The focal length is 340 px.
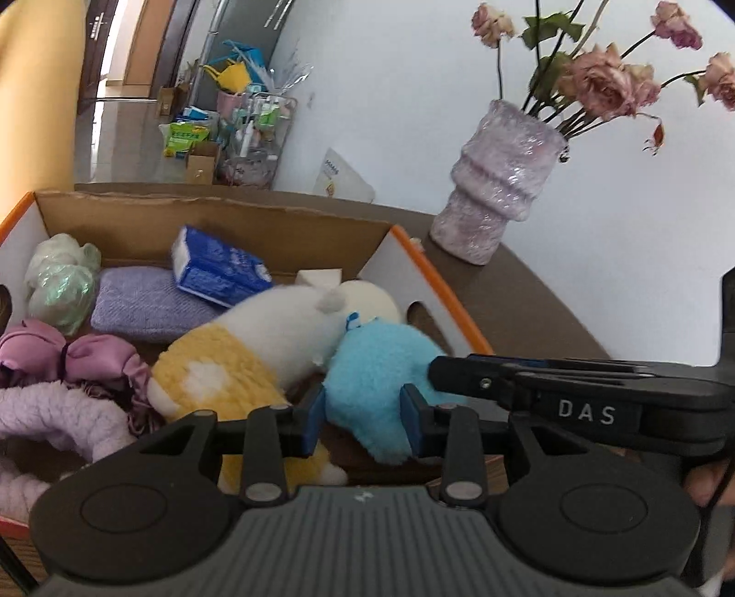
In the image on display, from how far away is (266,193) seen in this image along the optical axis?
42.6cm

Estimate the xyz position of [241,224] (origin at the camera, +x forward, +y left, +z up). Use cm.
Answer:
(25.7, 9.9, 6.6)

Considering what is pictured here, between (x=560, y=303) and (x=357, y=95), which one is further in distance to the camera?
(x=357, y=95)

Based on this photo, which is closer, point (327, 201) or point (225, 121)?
point (327, 201)

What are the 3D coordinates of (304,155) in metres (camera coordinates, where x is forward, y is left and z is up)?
(1.526, 0.293, 0.730)

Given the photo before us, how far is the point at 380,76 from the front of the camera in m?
1.036

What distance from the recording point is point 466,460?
0.069 meters

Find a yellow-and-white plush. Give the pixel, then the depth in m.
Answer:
(239, 363), 0.151 m

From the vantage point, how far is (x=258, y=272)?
0.769 ft

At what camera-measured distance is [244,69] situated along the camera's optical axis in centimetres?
179.0

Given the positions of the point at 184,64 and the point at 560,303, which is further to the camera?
the point at 184,64

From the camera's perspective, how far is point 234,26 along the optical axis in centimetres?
180.7

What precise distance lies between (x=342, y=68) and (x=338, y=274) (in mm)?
1395

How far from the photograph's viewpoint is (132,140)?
2133 millimetres

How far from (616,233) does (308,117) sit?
148.8cm

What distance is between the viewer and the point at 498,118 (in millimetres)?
392

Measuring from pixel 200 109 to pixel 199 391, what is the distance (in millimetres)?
2766

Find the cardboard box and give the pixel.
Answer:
(276,221)

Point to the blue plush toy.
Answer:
(377, 368)

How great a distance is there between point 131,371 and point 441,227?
1.519 feet
